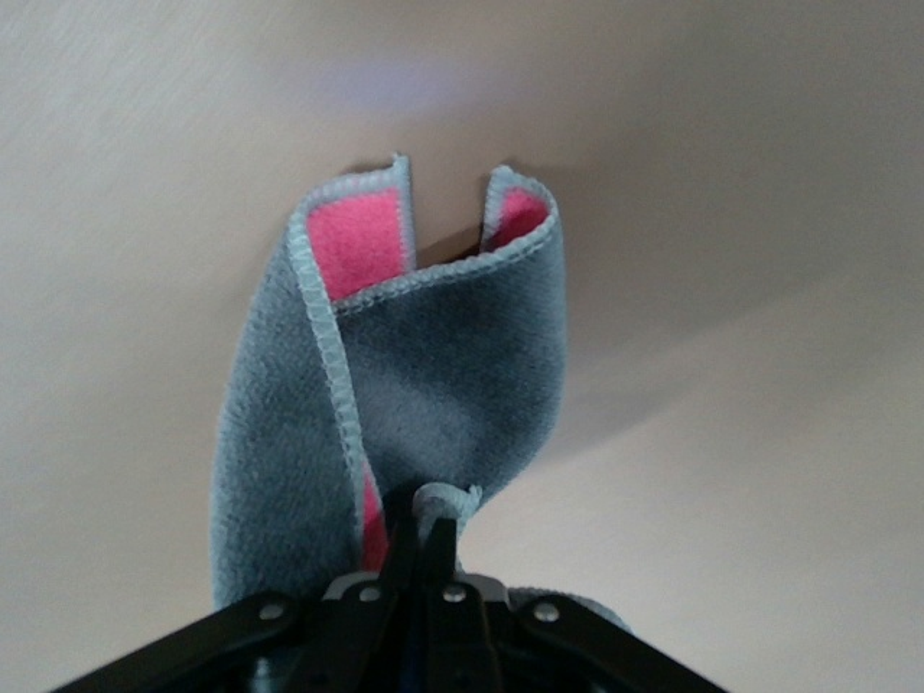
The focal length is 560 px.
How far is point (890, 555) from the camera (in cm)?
29.9
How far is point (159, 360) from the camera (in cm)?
18.6
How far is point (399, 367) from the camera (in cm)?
17.0
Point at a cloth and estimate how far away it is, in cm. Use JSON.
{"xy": [417, 406], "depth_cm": 17.3}
